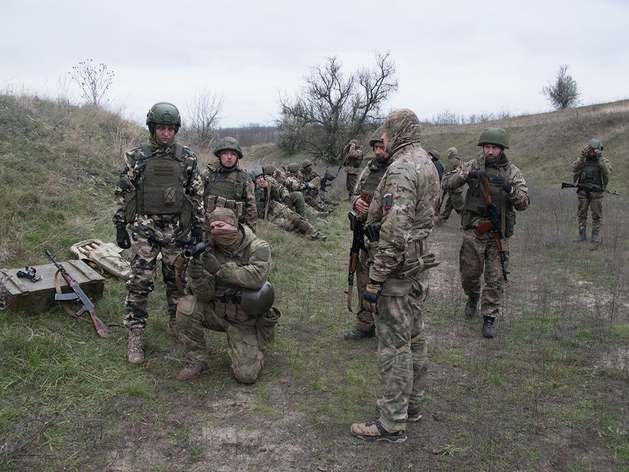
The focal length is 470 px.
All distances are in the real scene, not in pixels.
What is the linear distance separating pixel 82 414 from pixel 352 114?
99.3 ft

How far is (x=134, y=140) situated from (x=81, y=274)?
6.05m

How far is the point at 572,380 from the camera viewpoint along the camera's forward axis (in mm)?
4110

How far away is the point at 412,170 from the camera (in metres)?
3.16

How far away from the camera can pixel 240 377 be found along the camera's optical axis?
4032 millimetres

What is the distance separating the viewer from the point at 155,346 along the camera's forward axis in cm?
461

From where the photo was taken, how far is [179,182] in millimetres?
4459

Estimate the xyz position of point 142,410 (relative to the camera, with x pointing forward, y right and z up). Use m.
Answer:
(3.58, -1.31, -1.33)

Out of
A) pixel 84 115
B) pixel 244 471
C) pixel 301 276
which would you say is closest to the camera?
pixel 244 471

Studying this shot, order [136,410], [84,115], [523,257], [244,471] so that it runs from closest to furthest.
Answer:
[244,471] < [136,410] < [523,257] < [84,115]

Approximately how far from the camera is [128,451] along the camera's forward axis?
3095 millimetres

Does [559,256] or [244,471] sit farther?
[559,256]

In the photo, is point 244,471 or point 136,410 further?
point 136,410

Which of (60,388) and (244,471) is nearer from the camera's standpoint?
(244,471)

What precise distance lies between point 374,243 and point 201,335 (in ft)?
5.74

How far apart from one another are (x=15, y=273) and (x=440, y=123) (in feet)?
184

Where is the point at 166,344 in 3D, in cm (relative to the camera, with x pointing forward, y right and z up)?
(470, -148, -109)

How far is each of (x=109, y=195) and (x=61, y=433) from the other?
18.2ft

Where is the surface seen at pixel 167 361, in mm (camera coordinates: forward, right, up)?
(4373, -1364, -1172)

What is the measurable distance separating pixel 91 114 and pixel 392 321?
10016 mm

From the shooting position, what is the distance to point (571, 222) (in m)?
11.4

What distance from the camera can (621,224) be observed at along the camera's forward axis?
11.0 meters

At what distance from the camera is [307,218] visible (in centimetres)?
1193
